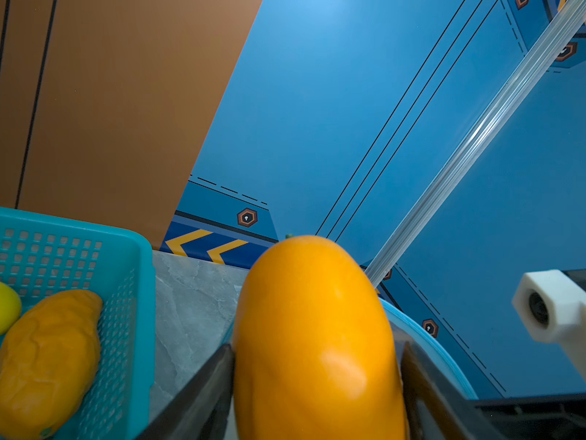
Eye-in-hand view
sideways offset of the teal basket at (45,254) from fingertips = left by 32.0cm
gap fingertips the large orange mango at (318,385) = 2.5cm
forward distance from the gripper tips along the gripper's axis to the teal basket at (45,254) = 17.5cm
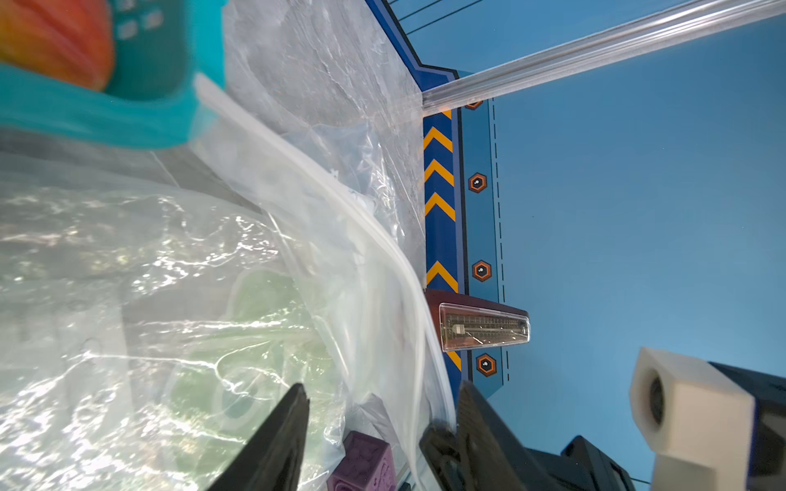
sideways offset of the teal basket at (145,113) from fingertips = left by 7.6cm
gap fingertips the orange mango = 14.7cm
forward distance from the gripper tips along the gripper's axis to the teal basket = 3.4cm
